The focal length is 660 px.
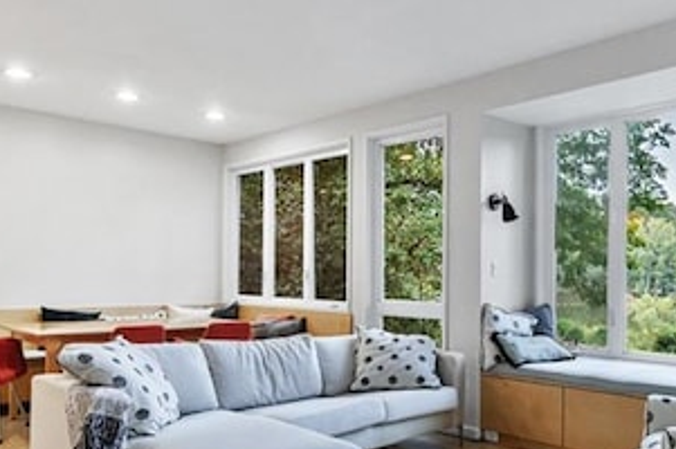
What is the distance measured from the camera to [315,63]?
15.5ft

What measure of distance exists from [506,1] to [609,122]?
5.75ft

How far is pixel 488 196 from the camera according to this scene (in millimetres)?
4786

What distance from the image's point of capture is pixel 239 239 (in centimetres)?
766

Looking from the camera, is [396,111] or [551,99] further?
[396,111]

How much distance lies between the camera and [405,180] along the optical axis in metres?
5.60

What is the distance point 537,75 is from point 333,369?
2391 millimetres

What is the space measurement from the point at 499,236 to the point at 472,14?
1769 millimetres

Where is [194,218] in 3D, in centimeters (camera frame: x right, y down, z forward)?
(-151, -3, 759)

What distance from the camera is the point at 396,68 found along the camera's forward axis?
473 centimetres

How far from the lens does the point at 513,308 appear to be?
4.94m

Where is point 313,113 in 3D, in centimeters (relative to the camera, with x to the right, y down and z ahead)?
(-18, -99, 620)

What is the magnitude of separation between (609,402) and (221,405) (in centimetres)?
226

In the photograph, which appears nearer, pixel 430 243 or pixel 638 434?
pixel 638 434

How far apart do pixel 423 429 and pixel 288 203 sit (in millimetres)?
3357

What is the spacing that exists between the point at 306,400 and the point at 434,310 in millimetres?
1535

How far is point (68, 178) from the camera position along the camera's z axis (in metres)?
6.77

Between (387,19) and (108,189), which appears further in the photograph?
(108,189)

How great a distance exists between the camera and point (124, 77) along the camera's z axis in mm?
5304

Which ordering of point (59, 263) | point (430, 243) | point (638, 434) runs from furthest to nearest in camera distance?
point (59, 263), point (430, 243), point (638, 434)

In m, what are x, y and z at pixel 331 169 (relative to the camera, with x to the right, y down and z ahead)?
(-0.02, -0.50, 6.43)

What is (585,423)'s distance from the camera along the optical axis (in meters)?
3.82

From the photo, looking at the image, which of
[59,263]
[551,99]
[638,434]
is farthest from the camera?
[59,263]
